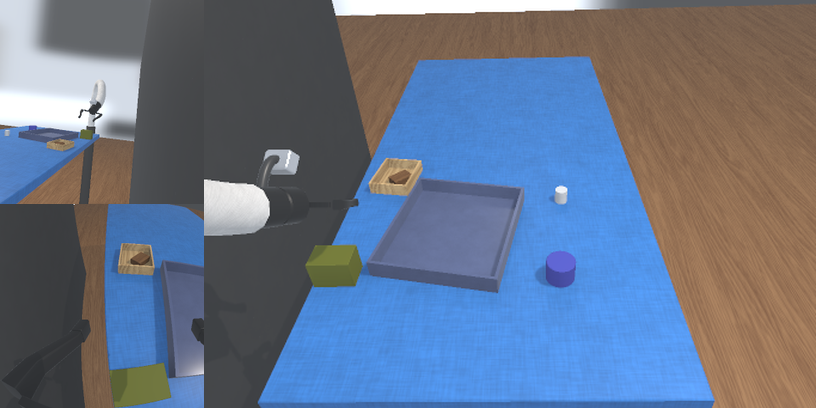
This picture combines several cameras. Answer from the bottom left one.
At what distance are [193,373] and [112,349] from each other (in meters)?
0.141

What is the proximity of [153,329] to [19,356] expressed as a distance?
373 mm

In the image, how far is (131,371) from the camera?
0.510 feet

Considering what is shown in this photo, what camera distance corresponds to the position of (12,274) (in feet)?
1.100

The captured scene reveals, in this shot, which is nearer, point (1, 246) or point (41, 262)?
point (1, 246)

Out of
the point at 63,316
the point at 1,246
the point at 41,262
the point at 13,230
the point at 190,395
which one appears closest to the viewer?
the point at 190,395

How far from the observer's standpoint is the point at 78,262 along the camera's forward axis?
44.36 inches

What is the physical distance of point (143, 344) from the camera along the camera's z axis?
0.226m

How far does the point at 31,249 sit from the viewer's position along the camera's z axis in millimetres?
427

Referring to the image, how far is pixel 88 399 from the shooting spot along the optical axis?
0.787m

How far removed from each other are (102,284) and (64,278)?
0.590 metres

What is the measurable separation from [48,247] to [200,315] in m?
0.639

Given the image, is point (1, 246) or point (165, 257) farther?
point (165, 257)

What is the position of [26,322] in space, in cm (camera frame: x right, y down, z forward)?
(-25.2, 5.4, 40.1)

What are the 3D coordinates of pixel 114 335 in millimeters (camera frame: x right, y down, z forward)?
(22, 54, 243)

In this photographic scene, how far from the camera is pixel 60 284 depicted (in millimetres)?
719

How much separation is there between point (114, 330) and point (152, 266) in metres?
0.177

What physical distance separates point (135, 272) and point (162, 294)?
87mm

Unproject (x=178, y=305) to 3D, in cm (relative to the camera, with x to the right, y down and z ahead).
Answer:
(16.2, 0.0, 25.4)

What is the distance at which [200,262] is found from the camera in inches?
13.06

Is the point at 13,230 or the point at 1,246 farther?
the point at 13,230

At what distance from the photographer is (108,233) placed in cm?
46.1

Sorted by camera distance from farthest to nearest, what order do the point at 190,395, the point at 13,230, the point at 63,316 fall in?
the point at 63,316 → the point at 13,230 → the point at 190,395
